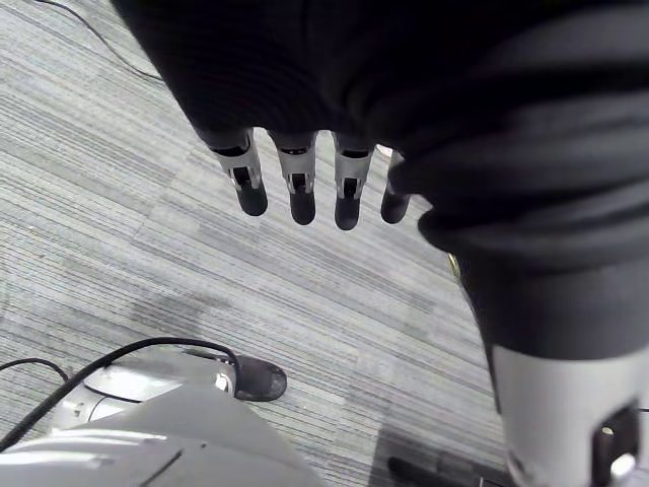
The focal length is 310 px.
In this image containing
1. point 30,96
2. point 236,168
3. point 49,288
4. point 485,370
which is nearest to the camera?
point 236,168

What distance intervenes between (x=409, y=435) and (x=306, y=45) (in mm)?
696

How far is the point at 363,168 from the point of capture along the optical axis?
0.14 metres

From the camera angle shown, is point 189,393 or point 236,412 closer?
point 236,412

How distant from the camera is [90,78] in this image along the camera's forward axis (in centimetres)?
58.2

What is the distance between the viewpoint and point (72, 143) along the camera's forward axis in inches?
21.09

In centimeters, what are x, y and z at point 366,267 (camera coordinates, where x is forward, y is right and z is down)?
(68.5, 7.4, 2.8)

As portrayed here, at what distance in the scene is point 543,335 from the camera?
0.05 metres

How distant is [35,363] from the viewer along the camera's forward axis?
42.5 centimetres

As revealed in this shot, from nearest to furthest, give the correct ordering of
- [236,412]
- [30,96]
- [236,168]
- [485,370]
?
1. [236,168]
2. [236,412]
3. [30,96]
4. [485,370]

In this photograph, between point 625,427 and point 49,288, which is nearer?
point 625,427

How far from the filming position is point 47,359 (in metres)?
0.43

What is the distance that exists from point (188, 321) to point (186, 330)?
0.01 m

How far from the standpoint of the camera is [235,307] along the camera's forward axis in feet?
1.82

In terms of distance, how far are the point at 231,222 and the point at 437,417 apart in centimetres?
58.6

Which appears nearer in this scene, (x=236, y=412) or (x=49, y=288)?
(x=236, y=412)

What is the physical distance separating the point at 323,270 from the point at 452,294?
338 mm

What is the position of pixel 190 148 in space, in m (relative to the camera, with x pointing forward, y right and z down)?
(0.619, -0.295, -0.219)

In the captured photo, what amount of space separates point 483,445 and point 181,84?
2.697 feet

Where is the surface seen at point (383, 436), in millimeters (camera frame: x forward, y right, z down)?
(584, 96, 349)

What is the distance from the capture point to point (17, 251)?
456 mm

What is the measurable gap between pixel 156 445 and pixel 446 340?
68.2 cm

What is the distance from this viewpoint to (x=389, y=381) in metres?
0.62
